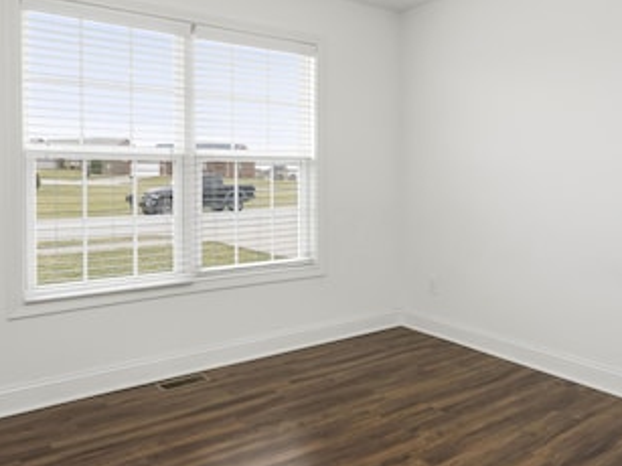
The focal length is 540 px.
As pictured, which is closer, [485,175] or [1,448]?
[1,448]

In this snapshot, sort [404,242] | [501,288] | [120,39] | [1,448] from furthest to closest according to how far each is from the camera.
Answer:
[404,242]
[501,288]
[120,39]
[1,448]

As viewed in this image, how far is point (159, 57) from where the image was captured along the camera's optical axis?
11.1 feet

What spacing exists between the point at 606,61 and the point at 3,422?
3994mm

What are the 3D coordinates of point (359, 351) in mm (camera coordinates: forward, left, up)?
(4056, -361, -856)

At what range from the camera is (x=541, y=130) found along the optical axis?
3.59 m

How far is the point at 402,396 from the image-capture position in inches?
128

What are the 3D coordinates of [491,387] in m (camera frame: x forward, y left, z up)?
(3.37, -1.11, -0.93)

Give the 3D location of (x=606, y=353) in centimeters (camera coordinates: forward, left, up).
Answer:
(335, -182, -72)

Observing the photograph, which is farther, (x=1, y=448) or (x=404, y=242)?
(x=404, y=242)

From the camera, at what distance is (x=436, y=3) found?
13.8 ft

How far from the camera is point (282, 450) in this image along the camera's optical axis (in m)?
2.63

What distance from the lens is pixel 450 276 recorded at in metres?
4.32

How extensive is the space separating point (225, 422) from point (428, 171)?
2.55 m

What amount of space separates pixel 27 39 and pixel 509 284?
11.4 ft

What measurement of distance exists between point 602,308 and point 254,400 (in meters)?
2.19

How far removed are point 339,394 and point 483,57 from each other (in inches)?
103

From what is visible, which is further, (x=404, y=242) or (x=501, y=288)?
(x=404, y=242)

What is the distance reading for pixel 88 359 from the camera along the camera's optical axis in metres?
3.28

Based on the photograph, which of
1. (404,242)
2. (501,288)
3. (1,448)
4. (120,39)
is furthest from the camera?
(404,242)

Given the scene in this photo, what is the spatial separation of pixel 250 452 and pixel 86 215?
1.67 m

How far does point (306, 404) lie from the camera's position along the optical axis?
10.3ft

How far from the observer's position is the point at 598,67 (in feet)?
10.6
